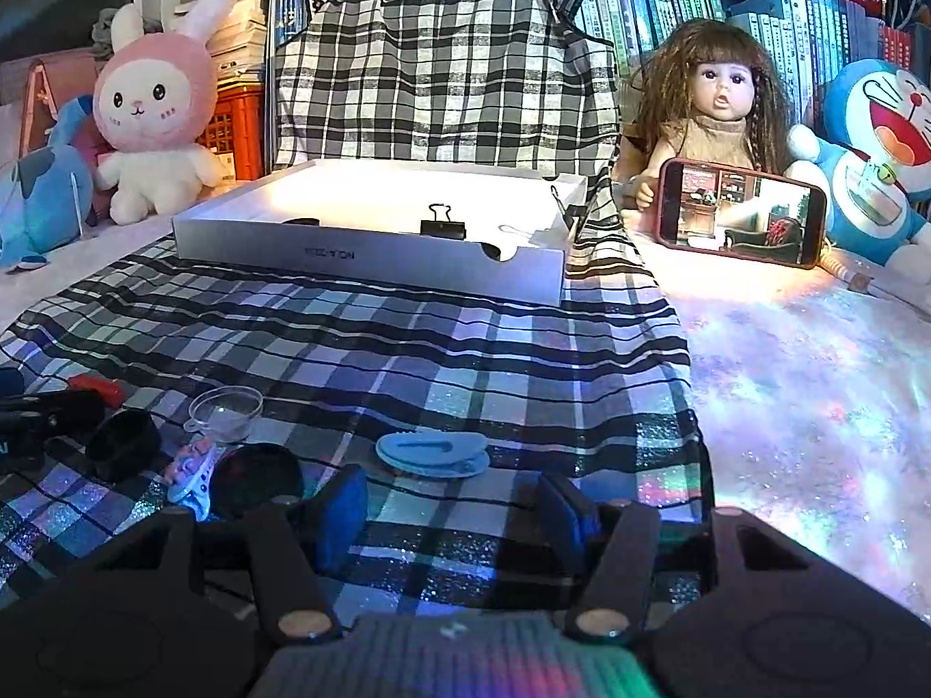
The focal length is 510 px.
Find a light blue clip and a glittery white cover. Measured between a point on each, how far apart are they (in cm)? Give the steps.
Light blue clip: pixel (432, 452), depth ≈ 18.2 cm
Glittery white cover: pixel (837, 411), depth ≈ 20.2 cm
Gap across the image ≈ 20.0 cm
Depth gap = 20.2 - 18.2 = 2.0 cm
Total distance = √(gap across the image² + depth gap²) = √(20.0² + 2.0²) = 20.1 cm
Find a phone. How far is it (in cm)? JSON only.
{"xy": [738, 213], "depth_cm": 38.5}
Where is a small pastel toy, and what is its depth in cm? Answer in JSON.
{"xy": [191, 473], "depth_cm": 15.4}
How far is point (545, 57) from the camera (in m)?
0.46
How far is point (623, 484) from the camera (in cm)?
16.9
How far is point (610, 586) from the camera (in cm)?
6.4
